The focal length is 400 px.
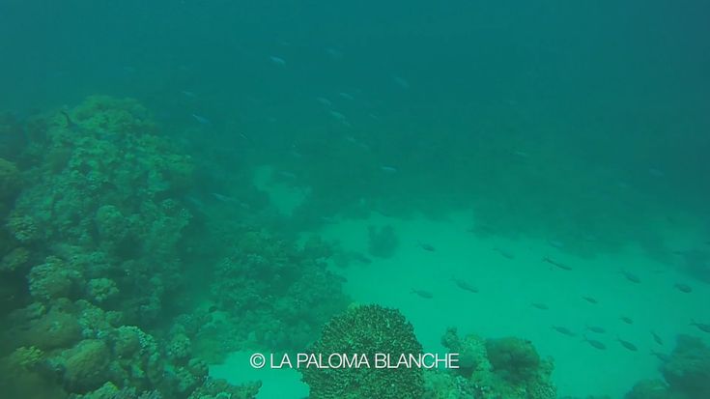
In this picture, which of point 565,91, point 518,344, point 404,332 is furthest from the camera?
point 565,91

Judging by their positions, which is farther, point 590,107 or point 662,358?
point 590,107

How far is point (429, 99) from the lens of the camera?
41.7 metres

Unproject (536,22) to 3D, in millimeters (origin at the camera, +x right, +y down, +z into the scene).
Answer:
(35458, -34515, 78750)

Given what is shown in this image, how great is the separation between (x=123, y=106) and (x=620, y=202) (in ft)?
98.2

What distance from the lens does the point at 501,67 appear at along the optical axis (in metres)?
56.5

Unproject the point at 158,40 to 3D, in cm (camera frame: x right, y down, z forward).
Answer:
(-3166, -2574, 6512)

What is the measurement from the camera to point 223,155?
21516mm

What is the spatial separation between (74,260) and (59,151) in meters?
5.62

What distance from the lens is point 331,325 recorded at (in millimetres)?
6078

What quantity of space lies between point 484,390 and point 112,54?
6220cm

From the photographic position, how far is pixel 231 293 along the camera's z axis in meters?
11.5

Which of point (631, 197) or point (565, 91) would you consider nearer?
point (631, 197)

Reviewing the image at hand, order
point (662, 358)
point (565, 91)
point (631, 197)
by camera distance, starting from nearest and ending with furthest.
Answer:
point (662, 358) → point (631, 197) → point (565, 91)

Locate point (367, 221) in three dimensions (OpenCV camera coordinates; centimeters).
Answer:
(64, 112, 2041)

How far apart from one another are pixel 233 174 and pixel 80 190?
36.4ft

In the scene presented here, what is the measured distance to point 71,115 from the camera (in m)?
14.5

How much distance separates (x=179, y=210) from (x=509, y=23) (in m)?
73.2

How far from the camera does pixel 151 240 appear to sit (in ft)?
33.7

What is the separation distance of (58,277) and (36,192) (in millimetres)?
4945

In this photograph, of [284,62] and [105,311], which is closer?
[105,311]

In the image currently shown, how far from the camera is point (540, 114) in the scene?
3841cm

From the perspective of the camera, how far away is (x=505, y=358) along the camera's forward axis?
7277 mm
